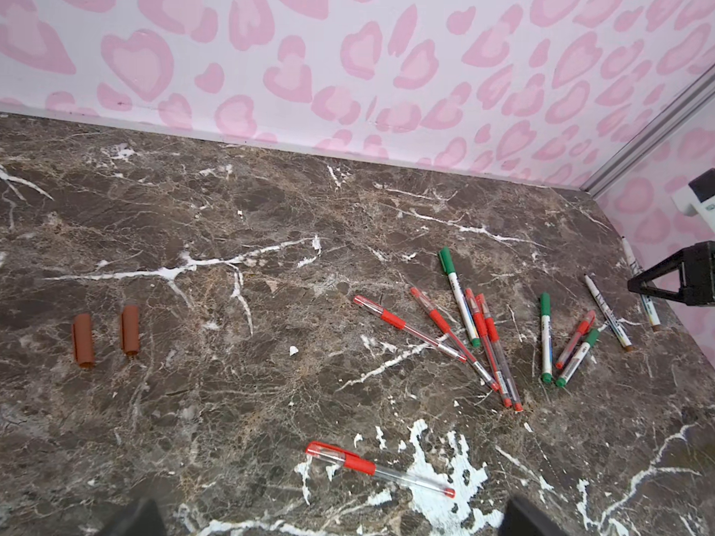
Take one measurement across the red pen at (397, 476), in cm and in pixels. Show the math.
Real size ~ 14.9 cm
Endpoints: (307, 446), (455, 495)
Size in the image = sqrt((455 - 307)**2 + (495 - 446)**2) = 156 px
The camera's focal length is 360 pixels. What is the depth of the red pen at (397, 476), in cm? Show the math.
Depth = focal length * real size / size in the image = 360 * 14.9 / 156 = 34.4 cm
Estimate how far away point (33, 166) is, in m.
0.368
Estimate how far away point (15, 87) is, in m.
0.405
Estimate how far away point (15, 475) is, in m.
0.248
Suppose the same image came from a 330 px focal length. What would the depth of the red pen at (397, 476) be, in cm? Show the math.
Depth = focal length * real size / size in the image = 330 * 14.9 / 156 = 31.5 cm
